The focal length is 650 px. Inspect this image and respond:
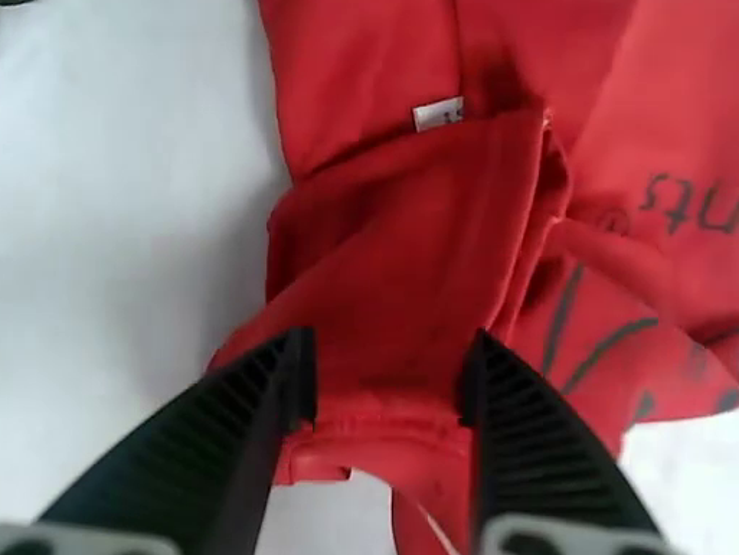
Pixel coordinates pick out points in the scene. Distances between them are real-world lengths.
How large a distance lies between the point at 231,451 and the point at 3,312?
14.7 centimetres

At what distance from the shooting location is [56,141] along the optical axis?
7.82 inches

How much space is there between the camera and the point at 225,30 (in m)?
0.196

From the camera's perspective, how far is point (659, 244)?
0.665ft

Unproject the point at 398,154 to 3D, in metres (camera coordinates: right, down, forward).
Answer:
(0.008, -0.036, 0.187)

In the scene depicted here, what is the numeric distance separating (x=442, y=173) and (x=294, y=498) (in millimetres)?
119

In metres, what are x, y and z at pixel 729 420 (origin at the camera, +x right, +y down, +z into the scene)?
(0.119, 0.047, 0.220)

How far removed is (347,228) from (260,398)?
3.45 inches

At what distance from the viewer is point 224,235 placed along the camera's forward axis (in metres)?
0.205

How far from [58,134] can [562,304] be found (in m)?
0.160

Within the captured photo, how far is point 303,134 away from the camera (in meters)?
0.192

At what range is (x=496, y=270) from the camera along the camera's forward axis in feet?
0.518

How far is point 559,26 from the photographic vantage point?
0.186m

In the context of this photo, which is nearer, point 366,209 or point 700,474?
point 366,209

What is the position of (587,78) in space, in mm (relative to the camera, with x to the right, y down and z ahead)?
(62, -57, 187)

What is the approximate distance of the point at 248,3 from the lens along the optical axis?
0.639ft

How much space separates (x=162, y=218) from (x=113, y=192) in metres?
0.017

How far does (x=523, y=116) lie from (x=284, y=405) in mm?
105

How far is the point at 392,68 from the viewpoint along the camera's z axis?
0.629 feet
